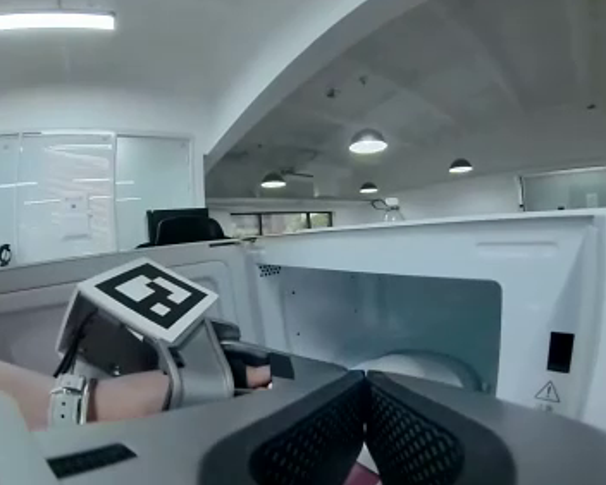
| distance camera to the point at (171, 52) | 2.54 meters |
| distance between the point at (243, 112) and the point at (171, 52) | 1.42 meters |
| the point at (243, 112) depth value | 2.22 meters |
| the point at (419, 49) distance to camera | 2.31 meters |
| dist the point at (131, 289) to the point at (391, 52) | 3.31 meters |
